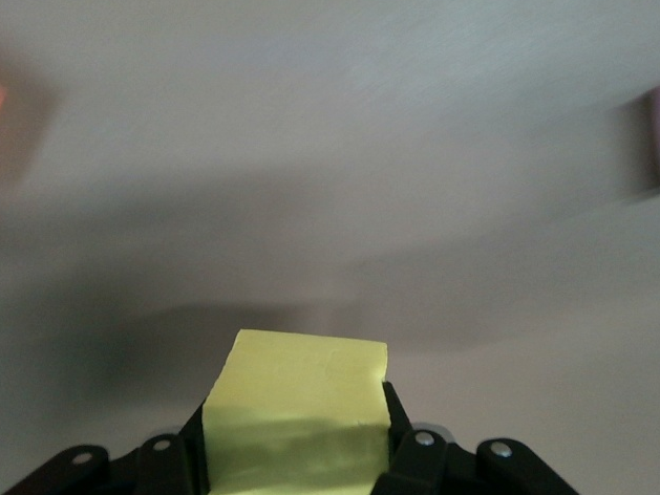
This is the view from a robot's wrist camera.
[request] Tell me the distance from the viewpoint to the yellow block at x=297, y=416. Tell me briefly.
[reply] The yellow block at x=297, y=416 is at a depth of 121 mm.
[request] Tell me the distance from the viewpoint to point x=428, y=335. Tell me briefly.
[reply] Point x=428, y=335 is at a depth of 276 mm.
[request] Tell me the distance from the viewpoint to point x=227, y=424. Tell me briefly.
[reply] Point x=227, y=424 is at a depth of 121 mm.
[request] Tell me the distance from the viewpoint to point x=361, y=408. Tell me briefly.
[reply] Point x=361, y=408 is at a depth of 126 mm.
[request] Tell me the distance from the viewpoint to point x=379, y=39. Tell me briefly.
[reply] Point x=379, y=39 is at a depth of 222 mm.
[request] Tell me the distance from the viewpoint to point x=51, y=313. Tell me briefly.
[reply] Point x=51, y=313 is at a depth of 255 mm.
